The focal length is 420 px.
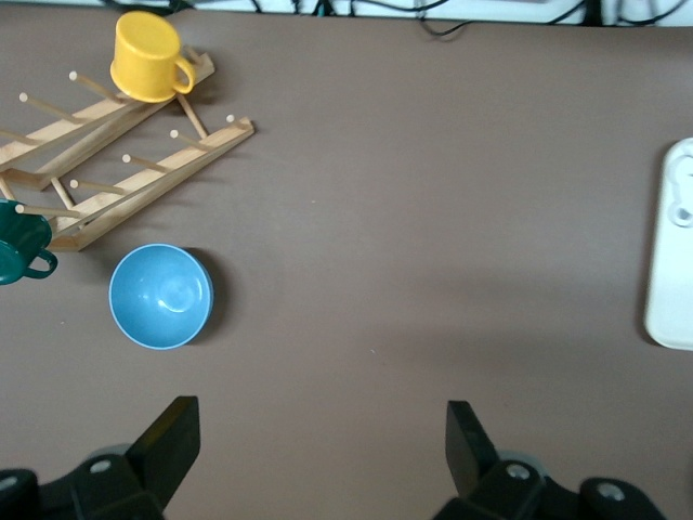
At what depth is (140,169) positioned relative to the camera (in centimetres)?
57.9

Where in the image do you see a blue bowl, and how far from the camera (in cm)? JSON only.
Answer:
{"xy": [159, 296], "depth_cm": 56.4}

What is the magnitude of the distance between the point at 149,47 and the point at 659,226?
654mm

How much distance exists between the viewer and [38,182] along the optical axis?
0.558 metres

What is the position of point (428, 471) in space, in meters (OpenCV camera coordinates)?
(0.106, 0.280, 0.564)

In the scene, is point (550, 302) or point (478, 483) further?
point (550, 302)

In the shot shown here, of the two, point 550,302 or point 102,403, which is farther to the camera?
point 102,403

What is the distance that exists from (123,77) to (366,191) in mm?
318

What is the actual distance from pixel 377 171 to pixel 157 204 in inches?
11.99

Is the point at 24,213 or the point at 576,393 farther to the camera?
the point at 576,393

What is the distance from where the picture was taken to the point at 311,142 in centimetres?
56.0

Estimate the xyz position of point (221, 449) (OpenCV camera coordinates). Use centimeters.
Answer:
(-17.9, 25.7, 58.1)

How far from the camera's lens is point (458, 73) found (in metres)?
0.545

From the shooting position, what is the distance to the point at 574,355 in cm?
54.6

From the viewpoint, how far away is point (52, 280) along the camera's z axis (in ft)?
1.936

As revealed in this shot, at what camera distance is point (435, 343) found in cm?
55.8

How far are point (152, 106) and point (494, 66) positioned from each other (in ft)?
1.503

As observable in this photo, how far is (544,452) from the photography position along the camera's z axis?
553 millimetres
